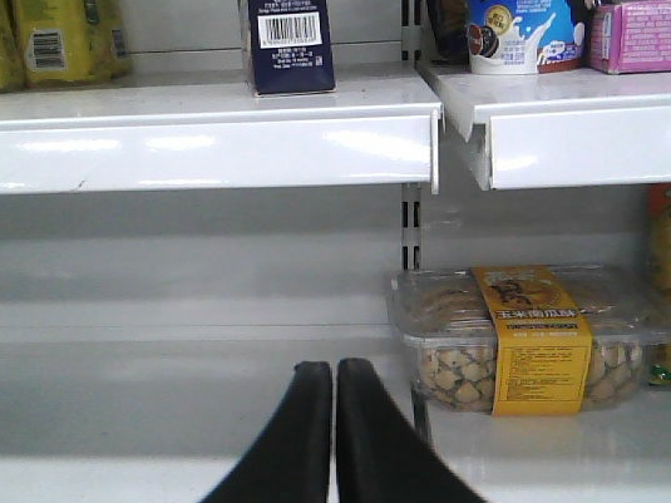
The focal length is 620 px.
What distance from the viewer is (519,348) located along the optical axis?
501 millimetres

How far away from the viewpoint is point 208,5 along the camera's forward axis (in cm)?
58.5

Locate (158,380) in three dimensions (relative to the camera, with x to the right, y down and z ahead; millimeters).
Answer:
(-182, 134, 640)

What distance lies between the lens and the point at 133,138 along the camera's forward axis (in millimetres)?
271

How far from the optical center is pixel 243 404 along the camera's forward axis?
1.942ft

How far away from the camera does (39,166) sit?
276 mm

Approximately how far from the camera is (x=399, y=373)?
63.3 centimetres

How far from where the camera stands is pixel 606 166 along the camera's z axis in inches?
9.39

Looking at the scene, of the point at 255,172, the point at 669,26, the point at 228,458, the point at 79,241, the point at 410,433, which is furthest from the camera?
the point at 79,241

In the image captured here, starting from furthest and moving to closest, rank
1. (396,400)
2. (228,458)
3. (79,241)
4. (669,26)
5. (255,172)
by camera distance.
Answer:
(79,241) > (396,400) > (228,458) > (669,26) > (255,172)

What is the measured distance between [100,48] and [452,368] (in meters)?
0.399

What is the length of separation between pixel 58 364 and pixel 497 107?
0.602m

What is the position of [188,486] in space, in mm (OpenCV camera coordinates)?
(-115, 185, 489)

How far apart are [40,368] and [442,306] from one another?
17.34 inches

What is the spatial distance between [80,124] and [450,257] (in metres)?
0.453

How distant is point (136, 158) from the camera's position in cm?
27.1

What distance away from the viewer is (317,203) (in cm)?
64.6

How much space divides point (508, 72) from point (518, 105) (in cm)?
13.8

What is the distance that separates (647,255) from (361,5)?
362 mm

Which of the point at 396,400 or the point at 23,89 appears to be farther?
the point at 396,400

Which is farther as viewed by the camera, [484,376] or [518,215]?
[518,215]

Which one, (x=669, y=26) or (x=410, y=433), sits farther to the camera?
(x=669, y=26)

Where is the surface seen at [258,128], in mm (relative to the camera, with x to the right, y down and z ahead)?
(-33, -53, 266)
